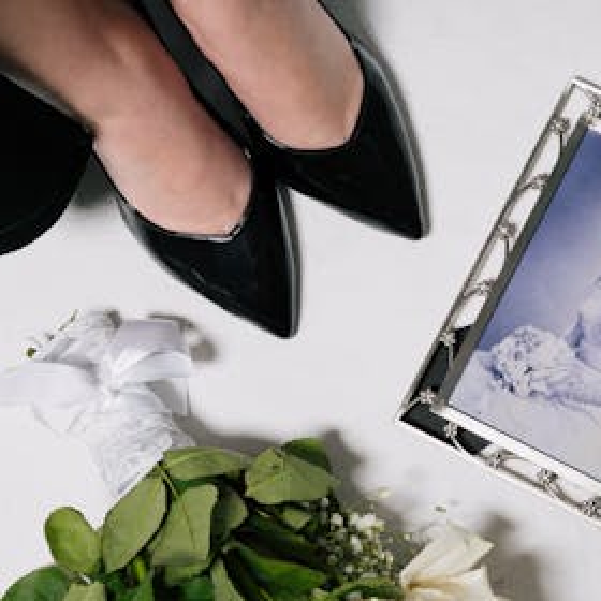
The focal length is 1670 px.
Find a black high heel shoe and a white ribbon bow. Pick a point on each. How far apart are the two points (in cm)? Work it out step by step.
Black high heel shoe: pixel (235, 258), depth ≈ 84.4 cm
White ribbon bow: pixel (108, 391), depth ≈ 84.3 cm
Gap in the image plane ≈ 9.2 cm
Depth gap = 84.4 - 84.3 = 0.1 cm
Straight-line distance = sqrt(gap in the image plane^2 + depth gap^2) = sqrt(9.2^2 + 0.1^2) = 9.2 cm
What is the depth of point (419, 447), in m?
0.873
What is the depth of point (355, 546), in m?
0.807
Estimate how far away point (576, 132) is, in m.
0.885
